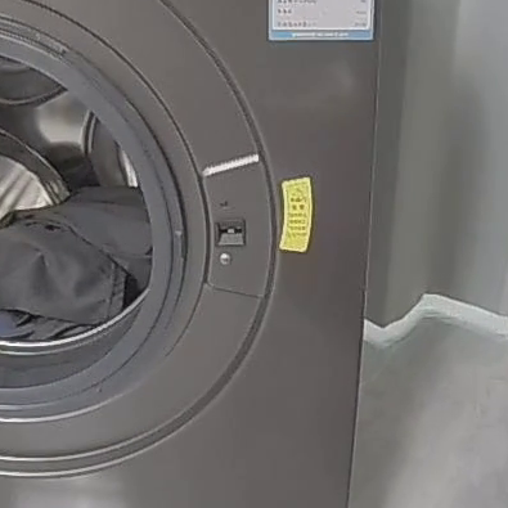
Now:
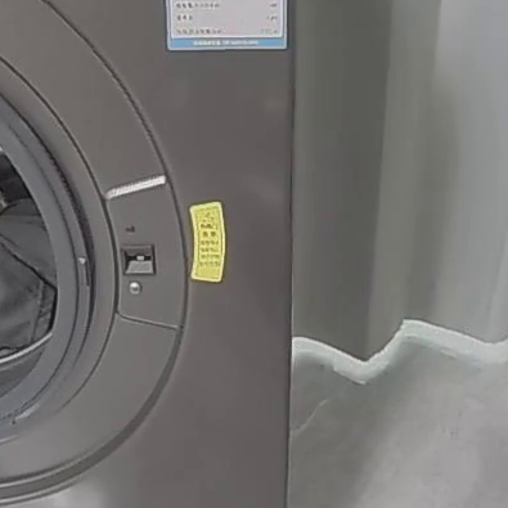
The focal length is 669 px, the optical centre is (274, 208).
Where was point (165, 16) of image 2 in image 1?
[267, 9]
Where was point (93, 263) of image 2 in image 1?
[187, 235]
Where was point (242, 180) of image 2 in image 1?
[328, 158]
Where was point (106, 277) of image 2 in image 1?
[198, 248]
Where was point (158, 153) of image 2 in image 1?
[254, 133]
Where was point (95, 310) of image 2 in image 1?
[186, 280]
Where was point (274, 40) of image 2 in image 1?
[363, 32]
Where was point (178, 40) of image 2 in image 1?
[278, 31]
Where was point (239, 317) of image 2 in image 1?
[319, 285]
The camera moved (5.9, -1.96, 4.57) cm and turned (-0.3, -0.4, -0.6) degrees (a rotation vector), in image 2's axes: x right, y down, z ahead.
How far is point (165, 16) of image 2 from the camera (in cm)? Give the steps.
Match in image 1: (267, 9)
Lens distortion: too large to triangulate
Estimated depth ≈ 36.0 cm
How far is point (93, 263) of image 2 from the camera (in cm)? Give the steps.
Match in image 1: (187, 235)
Lens distortion: small
Without the rotation = (187, 235) rotated by (0.3, 0.4, 0.6) degrees = (192, 231)
Disparity in x = 192 - 93 = 99 px
Pixels from centre = 192 - 274 = -82 px
Depth = (focal length × move right - pixels from centre × move ahead) / disparity = (669 × 5.9 - (-82) × 4.57) / 99 = (3947.1 - (-374.74)) / 99 = 4321.84 / 99 = 43.7 cm
